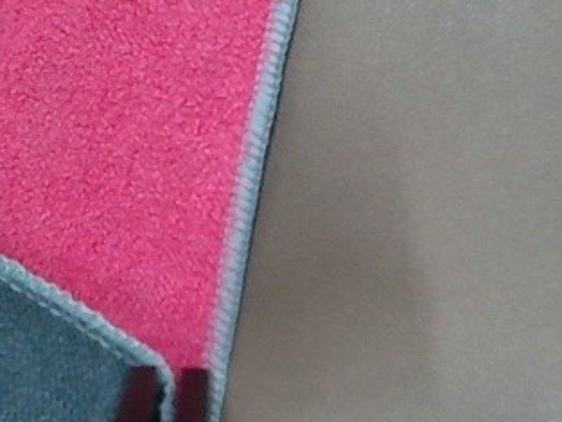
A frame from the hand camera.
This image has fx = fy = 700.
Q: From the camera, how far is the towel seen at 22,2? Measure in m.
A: Estimated at 0.172 m.
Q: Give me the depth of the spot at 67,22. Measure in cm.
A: Somewhere near 17.1 cm.
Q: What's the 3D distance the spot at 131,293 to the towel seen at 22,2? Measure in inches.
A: They're about 3.2 in apart.
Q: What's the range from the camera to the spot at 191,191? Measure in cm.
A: It's roughly 16.9 cm from the lens.
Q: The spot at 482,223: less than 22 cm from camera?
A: yes
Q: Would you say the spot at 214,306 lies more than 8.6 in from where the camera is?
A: no
